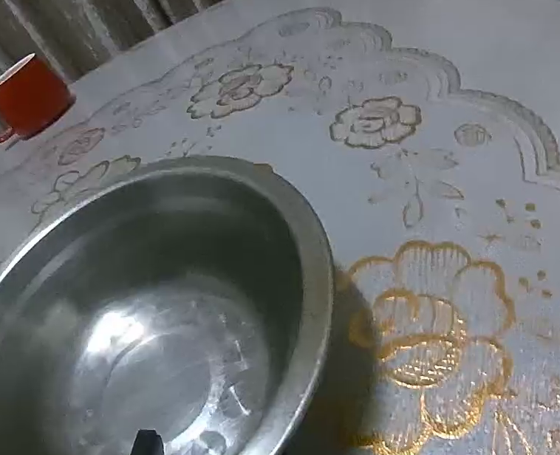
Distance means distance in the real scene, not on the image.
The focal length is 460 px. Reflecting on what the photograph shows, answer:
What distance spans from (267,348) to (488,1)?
1.275 ft

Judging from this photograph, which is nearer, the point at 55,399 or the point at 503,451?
the point at 503,451

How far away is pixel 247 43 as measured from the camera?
0.443 metres

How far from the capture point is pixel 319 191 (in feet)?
0.786

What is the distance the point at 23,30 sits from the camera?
136.6 cm

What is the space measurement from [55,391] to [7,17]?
1666 millimetres

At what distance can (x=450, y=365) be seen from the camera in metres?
0.150

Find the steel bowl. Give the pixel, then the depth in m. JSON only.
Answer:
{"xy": [144, 340], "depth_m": 0.191}

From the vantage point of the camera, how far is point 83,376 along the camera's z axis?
0.604 ft

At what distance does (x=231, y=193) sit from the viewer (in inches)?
7.20

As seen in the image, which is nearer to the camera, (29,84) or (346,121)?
(346,121)

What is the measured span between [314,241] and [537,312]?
9.3 centimetres

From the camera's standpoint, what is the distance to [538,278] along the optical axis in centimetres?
16.2

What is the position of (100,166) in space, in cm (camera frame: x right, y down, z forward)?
(-14.7, -5.6, 36.1)

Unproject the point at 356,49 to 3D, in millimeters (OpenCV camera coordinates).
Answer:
(66, -148, 352)

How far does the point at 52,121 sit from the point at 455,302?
1.698 ft

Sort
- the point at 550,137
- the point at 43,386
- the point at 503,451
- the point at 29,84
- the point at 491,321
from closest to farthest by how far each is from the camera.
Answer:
the point at 503,451
the point at 491,321
the point at 43,386
the point at 550,137
the point at 29,84

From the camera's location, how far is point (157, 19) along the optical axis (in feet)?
5.042
